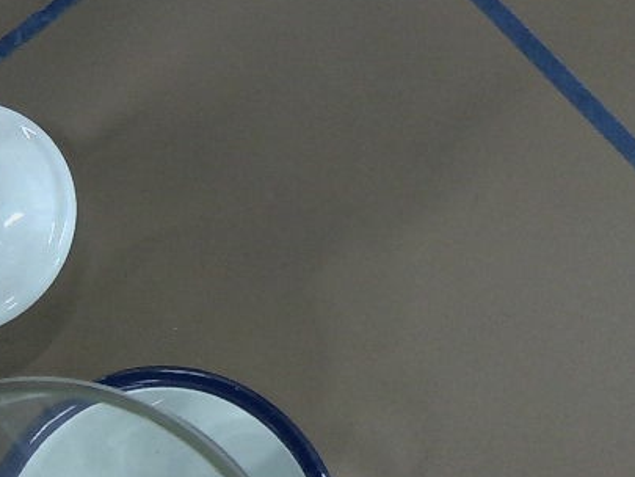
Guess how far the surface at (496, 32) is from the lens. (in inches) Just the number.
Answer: 13.5
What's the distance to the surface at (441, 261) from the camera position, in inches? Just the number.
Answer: 12.8
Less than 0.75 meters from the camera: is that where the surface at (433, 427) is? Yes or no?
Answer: yes
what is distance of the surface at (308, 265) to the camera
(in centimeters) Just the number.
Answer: 32.3
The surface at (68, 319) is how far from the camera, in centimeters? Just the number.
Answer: 31.8
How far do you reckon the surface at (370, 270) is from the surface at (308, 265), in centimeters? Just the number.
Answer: 2.7
